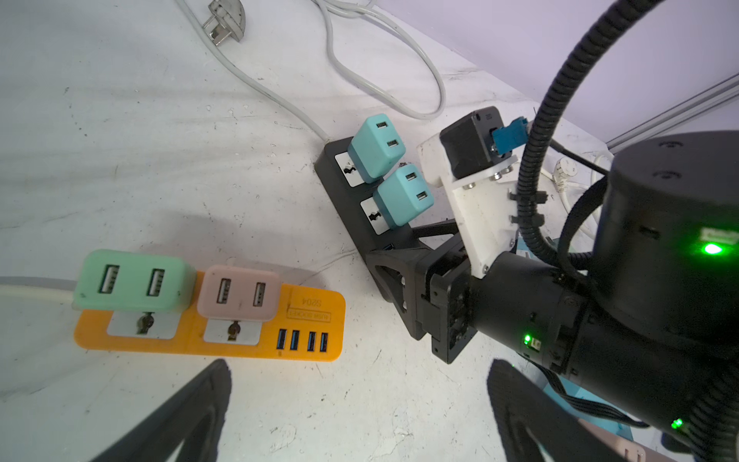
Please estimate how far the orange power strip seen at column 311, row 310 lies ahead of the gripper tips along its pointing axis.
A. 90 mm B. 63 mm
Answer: A. 90 mm
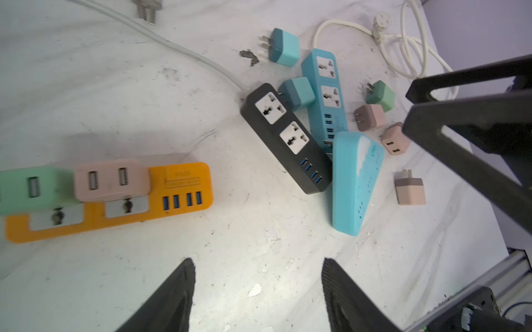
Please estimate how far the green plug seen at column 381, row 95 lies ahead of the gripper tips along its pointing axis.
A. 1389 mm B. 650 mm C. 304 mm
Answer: C. 304 mm
